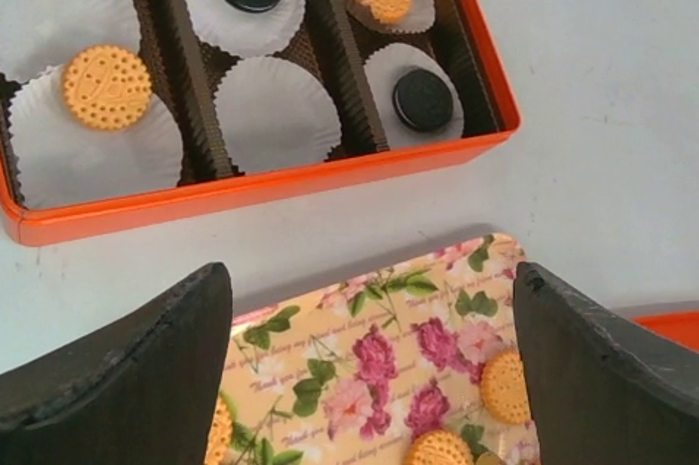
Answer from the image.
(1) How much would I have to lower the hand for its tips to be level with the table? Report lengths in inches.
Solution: 9.3 inches
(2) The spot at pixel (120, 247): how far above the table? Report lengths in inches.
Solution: 0.0 inches
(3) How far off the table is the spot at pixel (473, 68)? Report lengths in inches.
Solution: 1.5 inches
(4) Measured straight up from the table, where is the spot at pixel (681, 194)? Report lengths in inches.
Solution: 0.0 inches
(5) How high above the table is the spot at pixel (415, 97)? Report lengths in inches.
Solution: 0.6 inches
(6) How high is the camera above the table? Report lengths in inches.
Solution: 14.5 inches
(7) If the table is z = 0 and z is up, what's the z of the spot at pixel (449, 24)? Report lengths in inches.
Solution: 1.2 inches
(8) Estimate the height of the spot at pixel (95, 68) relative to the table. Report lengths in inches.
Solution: 1.1 inches
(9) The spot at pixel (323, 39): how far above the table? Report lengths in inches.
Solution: 0.9 inches
